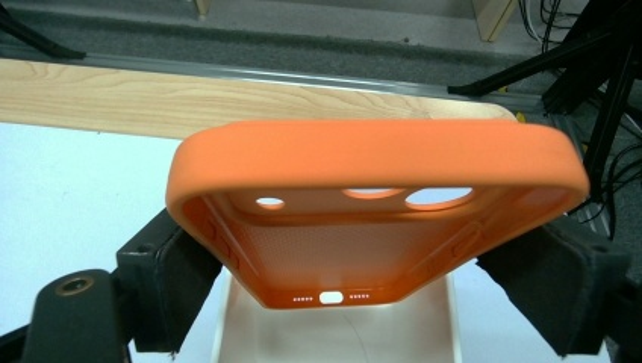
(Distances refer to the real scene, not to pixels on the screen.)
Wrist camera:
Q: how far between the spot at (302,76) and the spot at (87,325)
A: around 47.4in
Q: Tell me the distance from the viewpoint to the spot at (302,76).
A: around 46.7in
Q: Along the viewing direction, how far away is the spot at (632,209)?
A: around 39.7in
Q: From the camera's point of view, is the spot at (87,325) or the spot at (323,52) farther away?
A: the spot at (323,52)
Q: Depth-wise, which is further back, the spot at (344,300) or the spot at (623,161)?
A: the spot at (623,161)
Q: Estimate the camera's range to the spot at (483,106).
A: around 13.4in
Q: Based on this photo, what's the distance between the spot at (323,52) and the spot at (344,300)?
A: around 47.7in
